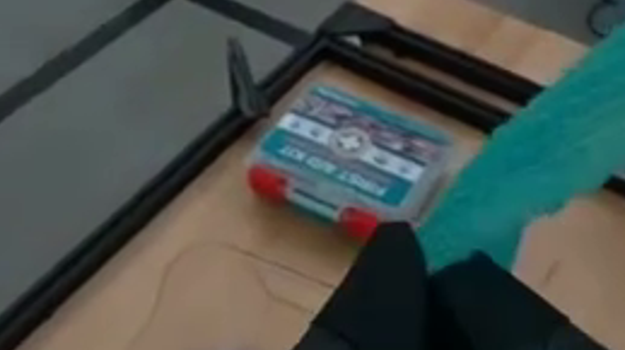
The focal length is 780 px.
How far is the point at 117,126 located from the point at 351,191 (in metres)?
1.280

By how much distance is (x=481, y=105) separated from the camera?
0.733m

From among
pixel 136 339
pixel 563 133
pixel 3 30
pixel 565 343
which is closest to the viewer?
pixel 565 343

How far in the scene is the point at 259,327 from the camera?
59.7cm

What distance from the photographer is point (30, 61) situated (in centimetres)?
195.4

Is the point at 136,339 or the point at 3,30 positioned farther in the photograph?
the point at 3,30

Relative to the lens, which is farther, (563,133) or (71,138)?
(71,138)

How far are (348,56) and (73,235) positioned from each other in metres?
1.002

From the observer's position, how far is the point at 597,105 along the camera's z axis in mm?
89

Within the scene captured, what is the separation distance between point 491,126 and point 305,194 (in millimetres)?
202

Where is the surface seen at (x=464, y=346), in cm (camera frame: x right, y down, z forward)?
(1.5, 1.6, 7.6)

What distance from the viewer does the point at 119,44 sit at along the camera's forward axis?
1.998m

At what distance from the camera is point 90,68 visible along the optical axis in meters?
1.932

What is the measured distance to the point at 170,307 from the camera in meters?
0.607

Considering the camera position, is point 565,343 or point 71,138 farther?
point 71,138

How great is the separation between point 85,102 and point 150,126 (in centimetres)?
18.2

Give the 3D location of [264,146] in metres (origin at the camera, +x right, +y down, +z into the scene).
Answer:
(-0.040, -0.025, 0.653)

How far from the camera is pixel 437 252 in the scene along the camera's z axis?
0.312 feet

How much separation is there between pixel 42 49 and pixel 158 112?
1.294 feet

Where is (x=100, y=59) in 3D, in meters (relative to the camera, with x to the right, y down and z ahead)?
(-0.530, -0.292, 1.961)

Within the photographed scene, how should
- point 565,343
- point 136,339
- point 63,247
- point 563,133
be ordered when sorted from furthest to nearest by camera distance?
1. point 63,247
2. point 136,339
3. point 563,133
4. point 565,343

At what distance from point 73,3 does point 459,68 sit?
5.263 ft

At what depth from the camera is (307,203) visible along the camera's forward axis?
24.89 inches
